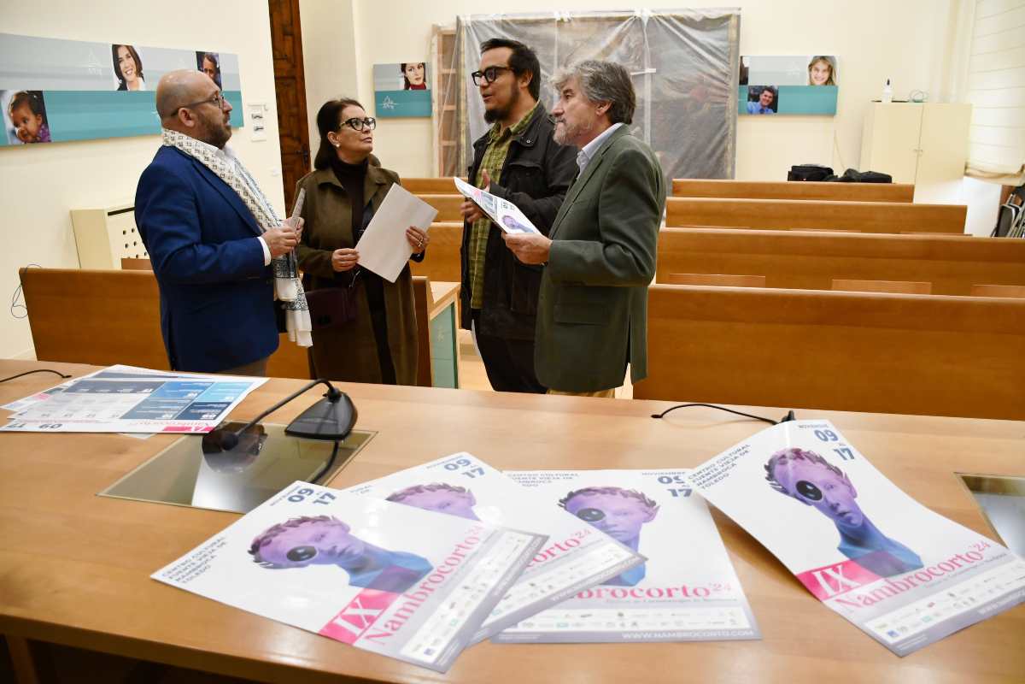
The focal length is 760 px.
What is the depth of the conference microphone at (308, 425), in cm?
137.2
